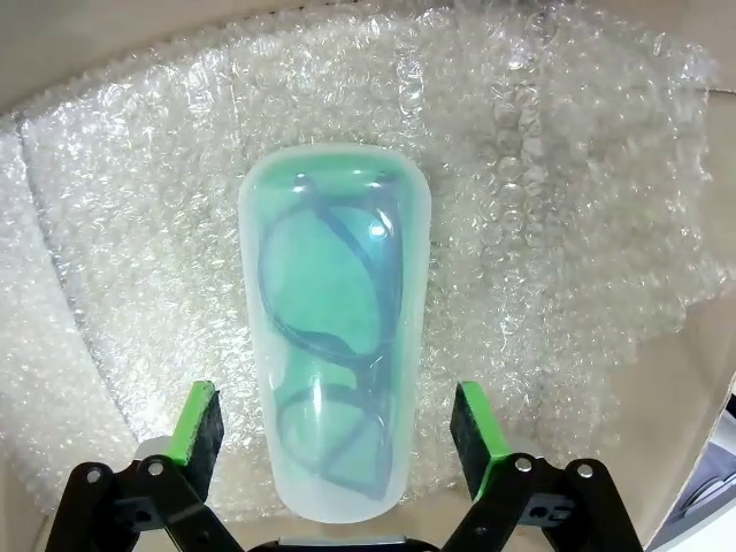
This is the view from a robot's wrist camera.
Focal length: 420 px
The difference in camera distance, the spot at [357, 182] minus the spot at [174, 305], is -1.3 in.
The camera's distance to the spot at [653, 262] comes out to 4.0 in.
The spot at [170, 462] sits 3.5 in from the camera.
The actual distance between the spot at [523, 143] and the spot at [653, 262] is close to 2.5 in.
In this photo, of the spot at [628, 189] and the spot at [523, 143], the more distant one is the spot at [523, 143].
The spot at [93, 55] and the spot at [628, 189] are 7.0 in apart.
